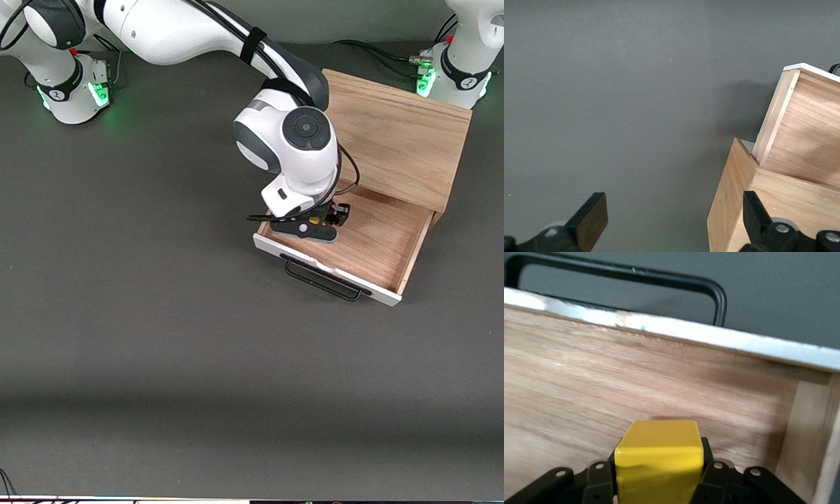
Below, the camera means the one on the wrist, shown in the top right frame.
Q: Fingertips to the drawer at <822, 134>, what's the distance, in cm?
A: From the end effector fingertips to the drawer at <822, 134> it is 43.6 centimeters.
